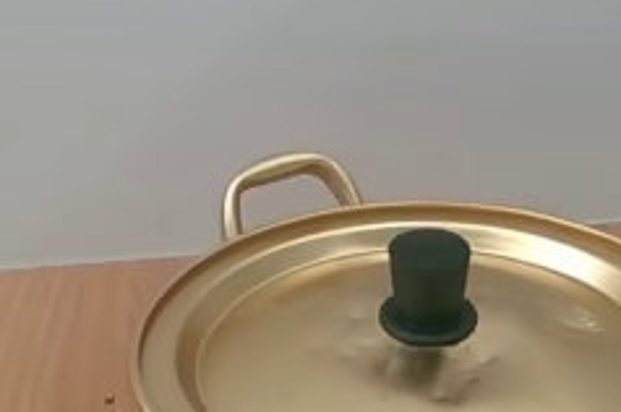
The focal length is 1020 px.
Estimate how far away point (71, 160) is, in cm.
47.0
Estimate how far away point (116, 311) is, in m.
0.455
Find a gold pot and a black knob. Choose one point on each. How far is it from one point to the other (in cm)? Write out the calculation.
Gold pot: at (476, 400), depth ≈ 26.3 cm
Black knob: at (429, 314), depth ≈ 28.1 cm
Difference across the image ≈ 2.4 cm
Depth difference = 28.1 - 26.3 = 1.8 cm
Distance = √(difference across the image² + depth difference²) = √(2.4² + 1.8²) = 3.0 cm
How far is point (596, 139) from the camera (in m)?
0.488
